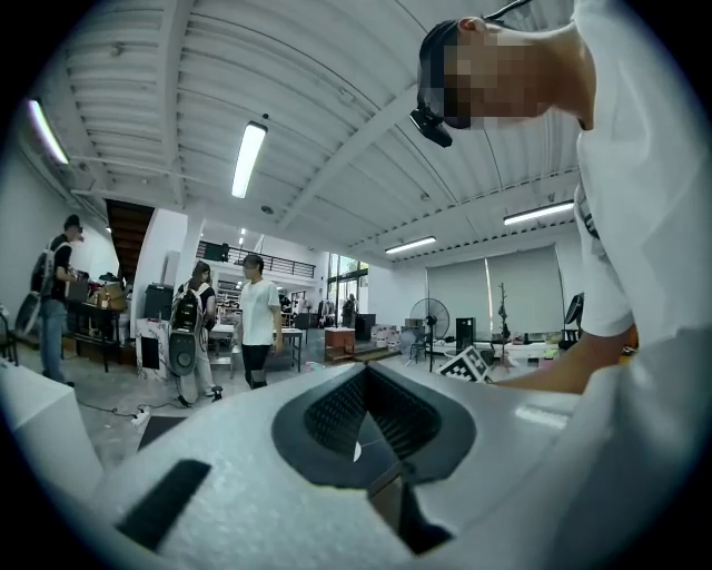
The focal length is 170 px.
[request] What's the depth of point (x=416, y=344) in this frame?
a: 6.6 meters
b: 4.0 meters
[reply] b
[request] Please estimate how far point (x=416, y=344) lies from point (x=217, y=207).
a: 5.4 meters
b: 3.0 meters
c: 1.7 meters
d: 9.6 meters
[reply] a
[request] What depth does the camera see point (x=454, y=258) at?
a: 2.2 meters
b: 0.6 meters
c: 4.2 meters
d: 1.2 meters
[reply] c
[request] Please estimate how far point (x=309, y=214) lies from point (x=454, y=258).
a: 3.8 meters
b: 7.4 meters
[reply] a
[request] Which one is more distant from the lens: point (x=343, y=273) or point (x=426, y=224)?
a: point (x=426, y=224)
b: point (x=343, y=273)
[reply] b
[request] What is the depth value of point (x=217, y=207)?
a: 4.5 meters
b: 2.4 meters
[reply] b
